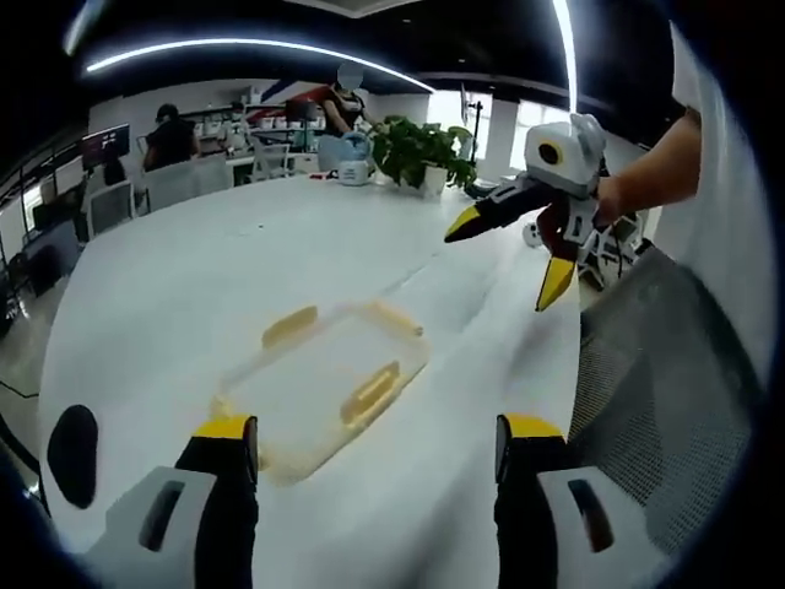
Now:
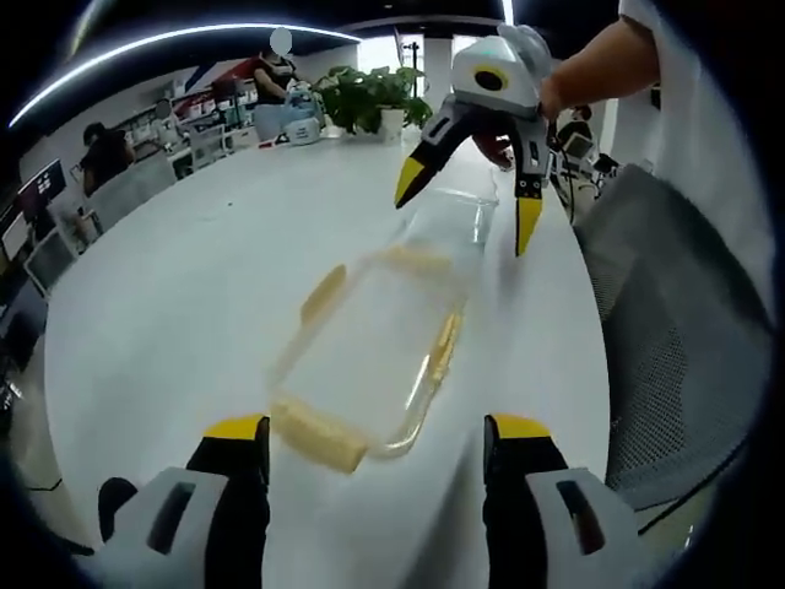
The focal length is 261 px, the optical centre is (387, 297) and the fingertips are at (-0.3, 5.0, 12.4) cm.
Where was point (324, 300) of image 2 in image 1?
[288, 332]
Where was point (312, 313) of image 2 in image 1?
[273, 340]
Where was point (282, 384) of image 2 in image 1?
[232, 389]
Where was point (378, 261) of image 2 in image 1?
[354, 311]
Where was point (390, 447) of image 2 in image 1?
[291, 470]
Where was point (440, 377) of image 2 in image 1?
[361, 426]
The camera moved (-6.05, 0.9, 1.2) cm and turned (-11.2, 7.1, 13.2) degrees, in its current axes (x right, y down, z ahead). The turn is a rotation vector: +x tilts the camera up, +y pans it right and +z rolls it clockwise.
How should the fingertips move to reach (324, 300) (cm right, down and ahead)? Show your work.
In image 1: (288, 332)
Lens distortion: small
With the camera's turn undone = (288, 332) rotated by (11.2, -7.1, -13.2) degrees = (256, 308)
Parallax in x = 256 - 324 = -68 px
Pixels from centre = 256 - 387 = -131 px
Depth = (focal length * move right - pixels from centre * move ahead) / parallax = (261 * (-6.05) - (-131) * 1.2) / (-68) = (-1579.05 - (-157.2)) / (-68) = -1421.85 / (-68) = 20.9 cm
Right of the camera: about -5.2 cm
Down from the camera: about 0.2 cm
From the fingertips = (right, down, depth) - fingertips = (-5.2, 0.2, 20.9) - (-0.3, 5.0, 12.4) = (-4.9, -4.8, 8.5) cm
Between the fingers? no
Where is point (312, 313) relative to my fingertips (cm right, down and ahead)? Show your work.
In image 1: (273, 340)
Lens distortion: too large to triangulate
Depth: about 19.4 cm
Right of the camera: about -5.8 cm
Down from the camera: about 1.2 cm
From the fingertips = (right, down, depth) - fingertips = (-5.8, 1.2, 19.4) - (-0.3, 5.0, 12.4) = (-5.5, -3.8, 7.0) cm
Between the fingers? no
